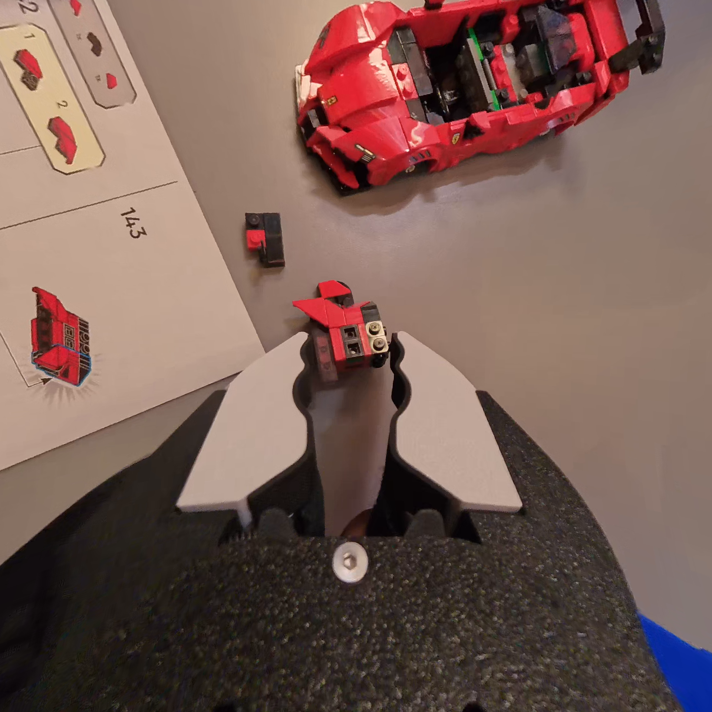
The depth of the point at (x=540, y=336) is 7 in.
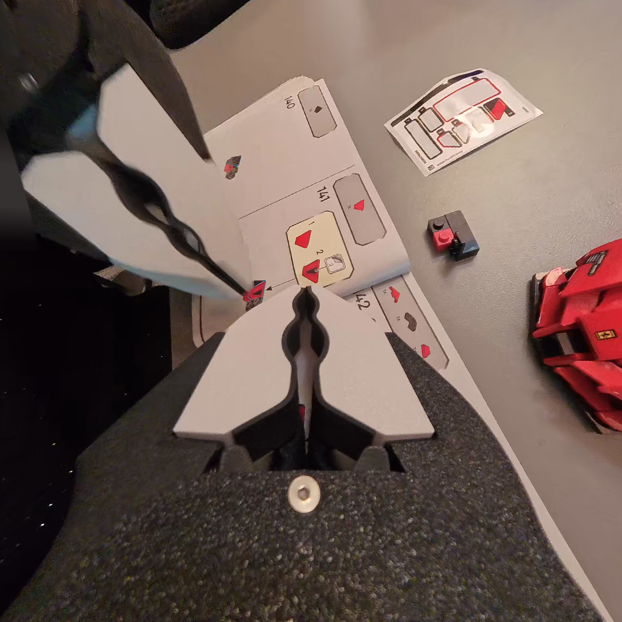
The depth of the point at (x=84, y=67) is 4 in.
